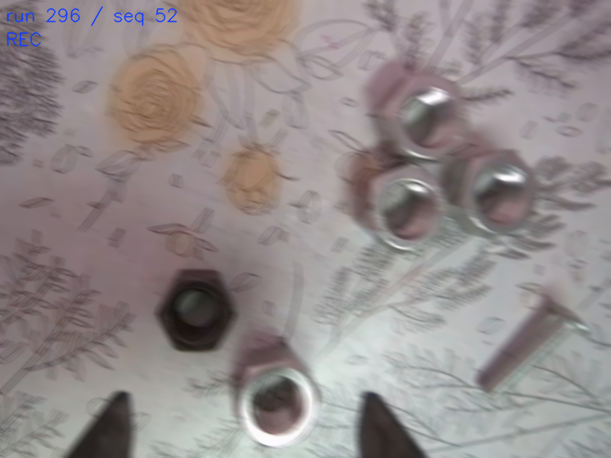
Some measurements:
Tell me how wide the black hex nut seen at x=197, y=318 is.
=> 0.021 metres
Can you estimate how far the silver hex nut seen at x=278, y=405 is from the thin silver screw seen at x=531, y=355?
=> 0.082 metres
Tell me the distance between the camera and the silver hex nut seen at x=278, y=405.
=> 0.130 metres
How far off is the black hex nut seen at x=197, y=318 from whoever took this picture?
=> 0.126 metres
